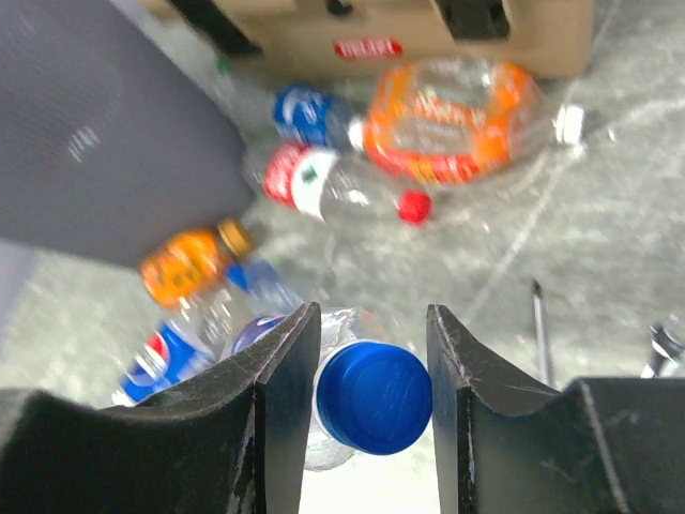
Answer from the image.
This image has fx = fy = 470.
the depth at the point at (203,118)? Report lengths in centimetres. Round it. 51 centimetres
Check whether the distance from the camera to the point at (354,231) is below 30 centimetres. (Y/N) N
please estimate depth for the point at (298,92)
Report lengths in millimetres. 506 millimetres
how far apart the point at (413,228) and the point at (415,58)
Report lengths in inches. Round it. 7 inches
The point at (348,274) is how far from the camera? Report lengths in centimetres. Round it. 48 centimetres
